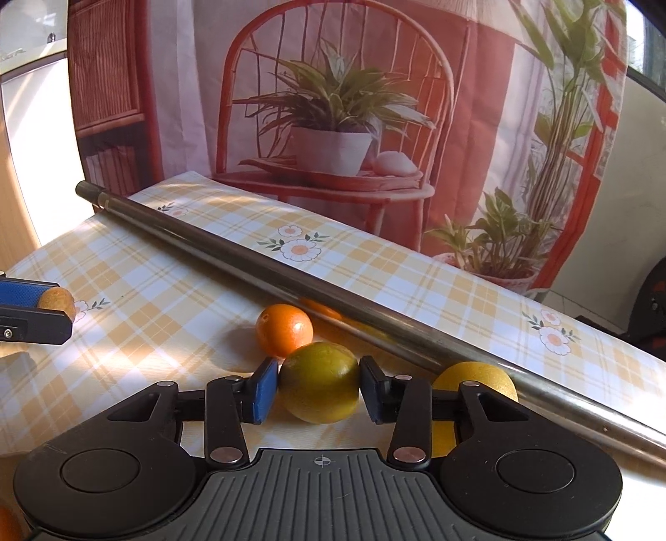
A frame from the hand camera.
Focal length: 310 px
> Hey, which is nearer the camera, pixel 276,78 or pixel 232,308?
That would be pixel 232,308.
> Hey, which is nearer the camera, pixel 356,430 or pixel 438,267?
That would be pixel 356,430.
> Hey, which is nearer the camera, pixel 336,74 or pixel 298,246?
That would be pixel 298,246.
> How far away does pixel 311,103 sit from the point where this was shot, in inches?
17.8 in, roughly.
